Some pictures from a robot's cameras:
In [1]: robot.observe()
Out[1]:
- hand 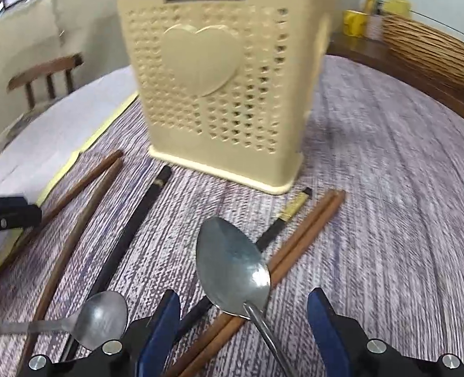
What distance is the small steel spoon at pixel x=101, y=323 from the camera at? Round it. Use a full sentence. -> The image puts the small steel spoon at pixel x=101, y=323 at a depth of 13cm.
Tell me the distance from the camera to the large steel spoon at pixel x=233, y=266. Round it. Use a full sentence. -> The large steel spoon at pixel x=233, y=266 appears at a camera distance of 14cm.
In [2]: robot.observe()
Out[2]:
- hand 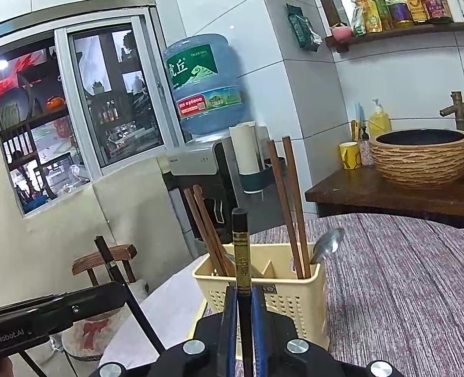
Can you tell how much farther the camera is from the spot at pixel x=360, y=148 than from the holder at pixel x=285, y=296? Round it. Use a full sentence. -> Relative to the holder at pixel x=285, y=296, the spot at pixel x=360, y=148 is further back by 79cm.
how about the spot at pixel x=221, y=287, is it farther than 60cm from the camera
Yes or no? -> no
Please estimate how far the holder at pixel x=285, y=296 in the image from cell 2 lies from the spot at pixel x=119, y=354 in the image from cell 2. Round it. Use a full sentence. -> The straight-line distance between the holder at pixel x=285, y=296 in the image from cell 2 and the spot at pixel x=119, y=354 in the image from cell 2 is 33cm.
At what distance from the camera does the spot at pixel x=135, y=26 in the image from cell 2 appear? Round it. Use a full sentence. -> The spot at pixel x=135, y=26 in the image from cell 2 has a depth from the camera of 102cm.
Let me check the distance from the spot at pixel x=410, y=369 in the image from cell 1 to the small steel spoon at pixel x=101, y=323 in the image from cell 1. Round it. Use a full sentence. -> The distance of the spot at pixel x=410, y=369 in the image from cell 1 from the small steel spoon at pixel x=101, y=323 in the image from cell 1 is about 15cm.
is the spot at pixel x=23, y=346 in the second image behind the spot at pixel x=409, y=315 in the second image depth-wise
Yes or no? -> no
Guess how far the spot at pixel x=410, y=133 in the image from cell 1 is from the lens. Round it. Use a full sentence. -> The image puts the spot at pixel x=410, y=133 in the image from cell 1 at a depth of 29cm.
